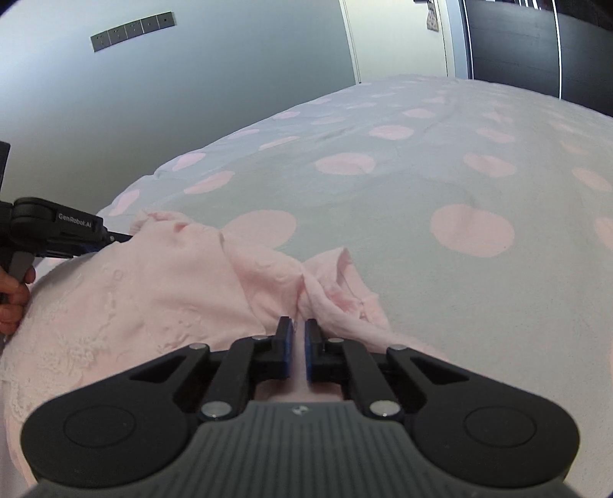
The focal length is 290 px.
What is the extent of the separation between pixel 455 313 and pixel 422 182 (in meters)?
0.167

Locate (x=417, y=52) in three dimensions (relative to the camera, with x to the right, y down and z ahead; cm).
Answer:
(83.8, -151.0, 158.7)

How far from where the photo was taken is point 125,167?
1.099 m

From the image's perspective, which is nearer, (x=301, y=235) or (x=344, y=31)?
(x=301, y=235)

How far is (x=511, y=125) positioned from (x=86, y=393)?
63.4 centimetres

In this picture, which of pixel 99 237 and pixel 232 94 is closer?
pixel 99 237

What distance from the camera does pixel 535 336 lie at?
4.83 inches

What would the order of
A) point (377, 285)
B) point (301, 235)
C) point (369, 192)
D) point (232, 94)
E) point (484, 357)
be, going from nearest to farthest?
point (484, 357), point (377, 285), point (301, 235), point (369, 192), point (232, 94)

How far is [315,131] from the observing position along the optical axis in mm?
477

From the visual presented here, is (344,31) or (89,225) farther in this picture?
(344,31)

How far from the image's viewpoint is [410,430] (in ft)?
0.159

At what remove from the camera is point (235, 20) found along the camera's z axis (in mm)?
1152

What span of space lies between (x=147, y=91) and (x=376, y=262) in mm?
1376

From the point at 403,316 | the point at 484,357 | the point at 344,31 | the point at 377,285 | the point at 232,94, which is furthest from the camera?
the point at 344,31

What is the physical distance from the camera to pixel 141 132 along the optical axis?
109.0cm

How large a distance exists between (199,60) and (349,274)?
1515 mm

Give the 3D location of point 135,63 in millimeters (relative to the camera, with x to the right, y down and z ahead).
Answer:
(-767, -895, 918)

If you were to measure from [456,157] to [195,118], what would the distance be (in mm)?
1348

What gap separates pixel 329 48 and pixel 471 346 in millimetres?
2257

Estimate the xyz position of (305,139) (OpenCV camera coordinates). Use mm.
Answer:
(4, -194, 442)

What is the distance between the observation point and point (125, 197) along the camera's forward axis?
1.465 feet

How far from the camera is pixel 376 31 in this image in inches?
64.82

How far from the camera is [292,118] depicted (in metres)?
0.599
